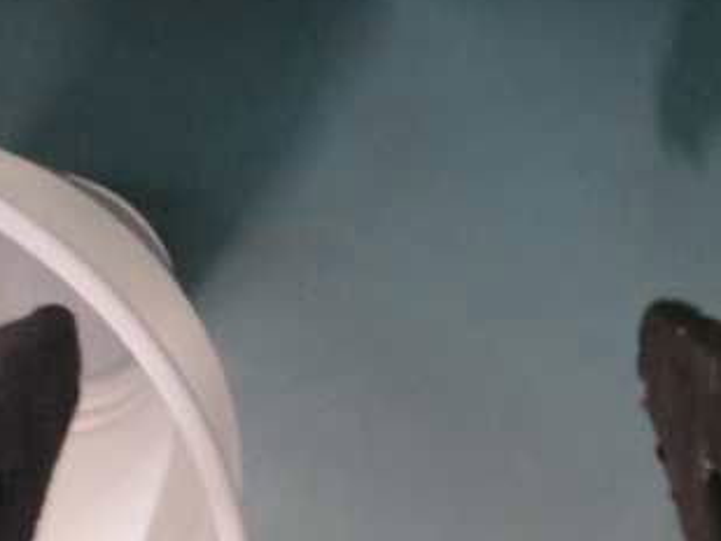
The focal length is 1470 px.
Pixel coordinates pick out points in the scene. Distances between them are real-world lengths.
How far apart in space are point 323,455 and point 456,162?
47 mm

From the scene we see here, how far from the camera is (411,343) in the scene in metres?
0.202

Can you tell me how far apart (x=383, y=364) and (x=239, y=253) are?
0.083 feet

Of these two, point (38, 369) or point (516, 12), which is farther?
point (516, 12)

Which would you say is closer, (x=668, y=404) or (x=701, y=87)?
(x=668, y=404)

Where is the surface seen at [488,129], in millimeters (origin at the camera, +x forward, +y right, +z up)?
(192, 17, 18)

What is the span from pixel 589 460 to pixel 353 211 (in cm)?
4.9

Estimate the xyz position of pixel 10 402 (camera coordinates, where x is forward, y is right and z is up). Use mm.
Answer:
(106, -25, -10)

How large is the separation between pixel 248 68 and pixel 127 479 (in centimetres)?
6.0

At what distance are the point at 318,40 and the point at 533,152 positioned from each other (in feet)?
0.103

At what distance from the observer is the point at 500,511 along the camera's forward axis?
20.9 centimetres

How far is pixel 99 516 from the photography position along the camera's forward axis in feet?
0.675

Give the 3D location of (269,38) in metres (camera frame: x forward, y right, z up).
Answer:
(0.192, -0.012, 0.030)

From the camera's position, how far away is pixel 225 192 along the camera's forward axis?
0.199 metres

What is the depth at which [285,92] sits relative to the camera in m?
0.194

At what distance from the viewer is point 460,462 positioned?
0.207 metres

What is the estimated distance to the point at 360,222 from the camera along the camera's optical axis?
7.79 inches

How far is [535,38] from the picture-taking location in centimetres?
18.8

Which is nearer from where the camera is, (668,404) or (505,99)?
(668,404)

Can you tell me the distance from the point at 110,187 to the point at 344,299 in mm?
35

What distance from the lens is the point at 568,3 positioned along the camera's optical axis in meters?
0.186
